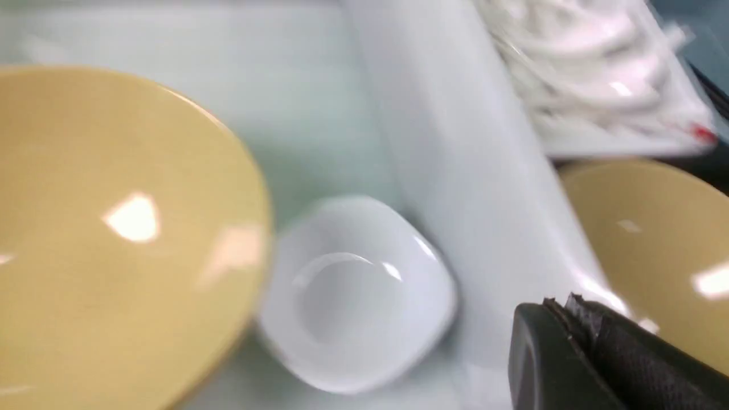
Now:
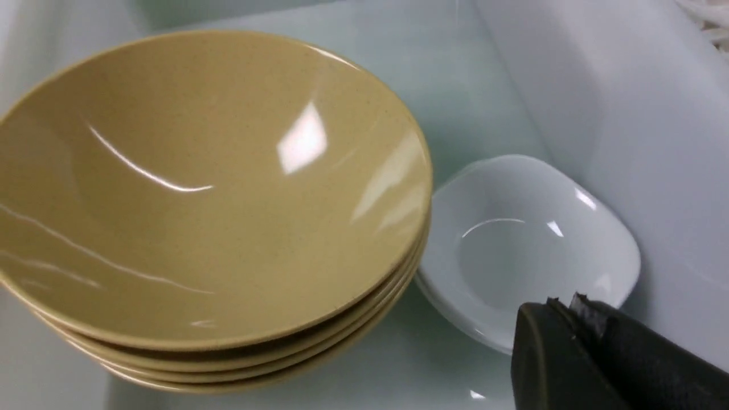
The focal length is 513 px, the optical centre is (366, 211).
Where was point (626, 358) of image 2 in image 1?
on the gripper
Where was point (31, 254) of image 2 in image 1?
out of view
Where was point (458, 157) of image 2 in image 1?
[307, 183]
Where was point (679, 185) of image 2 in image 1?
[490, 247]
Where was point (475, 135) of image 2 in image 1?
[325, 159]
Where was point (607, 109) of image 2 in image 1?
[441, 161]
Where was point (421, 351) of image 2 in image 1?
[258, 393]
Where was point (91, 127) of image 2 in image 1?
out of view
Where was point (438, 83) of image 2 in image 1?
[292, 99]
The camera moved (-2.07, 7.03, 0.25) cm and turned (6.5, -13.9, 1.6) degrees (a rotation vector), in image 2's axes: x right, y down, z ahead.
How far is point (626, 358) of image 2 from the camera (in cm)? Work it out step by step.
Match in image 1: it moves with the camera, so can't triangulate
Depth by eye ~ 9.2 cm
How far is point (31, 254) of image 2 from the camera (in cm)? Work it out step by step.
Match in image 1: out of view, so can't triangulate
Depth by eye ~ 23.5 cm
